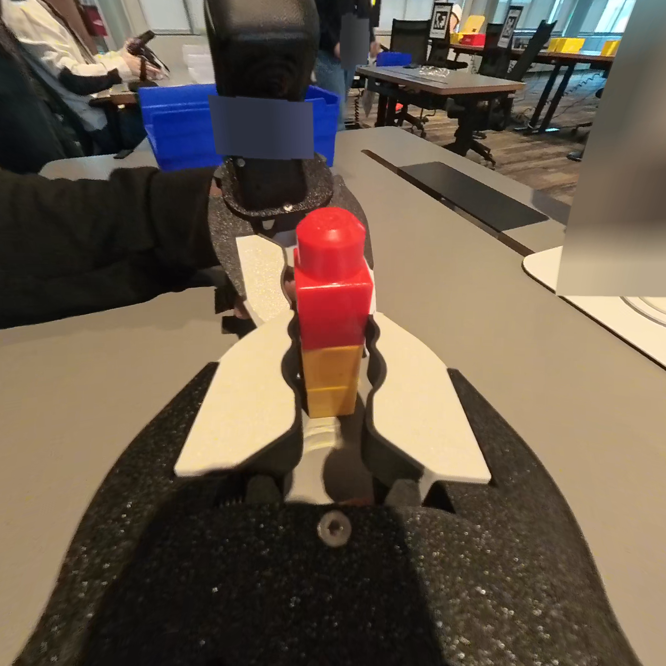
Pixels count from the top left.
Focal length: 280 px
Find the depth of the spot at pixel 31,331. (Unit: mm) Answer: 242 mm.
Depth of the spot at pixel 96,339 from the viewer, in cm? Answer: 23.7 cm.
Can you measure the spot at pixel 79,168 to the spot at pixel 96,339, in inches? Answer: 18.7 in.
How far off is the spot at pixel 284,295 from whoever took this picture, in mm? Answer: 167 mm.
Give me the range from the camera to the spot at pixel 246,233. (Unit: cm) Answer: 17.3 cm.
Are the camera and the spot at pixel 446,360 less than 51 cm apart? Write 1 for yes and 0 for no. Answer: 1
